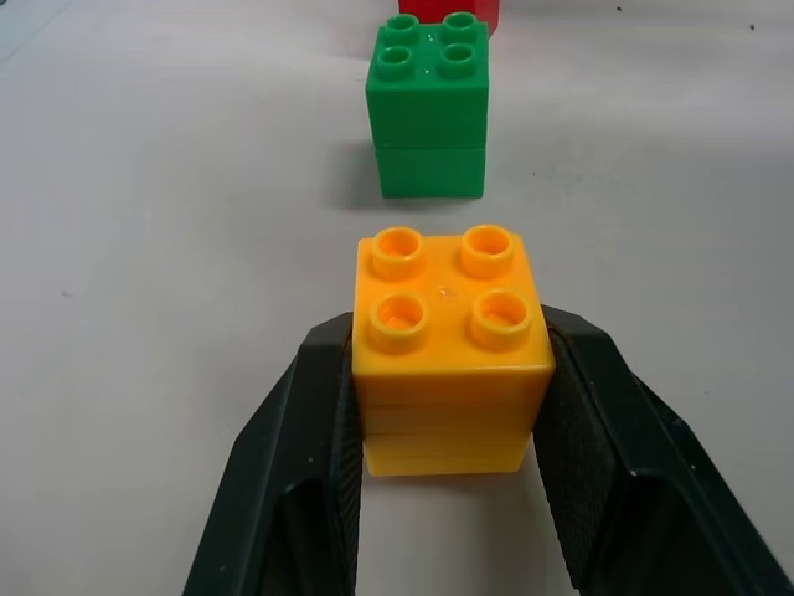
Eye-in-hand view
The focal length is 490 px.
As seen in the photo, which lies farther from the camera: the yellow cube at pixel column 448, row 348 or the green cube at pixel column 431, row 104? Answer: The green cube lies farther out.
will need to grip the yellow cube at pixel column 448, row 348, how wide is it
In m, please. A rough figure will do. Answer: That'd be about 0.03 meters.
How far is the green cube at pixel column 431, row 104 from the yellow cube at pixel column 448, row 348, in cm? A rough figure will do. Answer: Around 7 centimeters, point to point.
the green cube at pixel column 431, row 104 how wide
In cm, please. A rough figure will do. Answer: Looks like 3 centimeters.
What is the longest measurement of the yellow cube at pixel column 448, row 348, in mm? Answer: Maybe 46 millimeters.
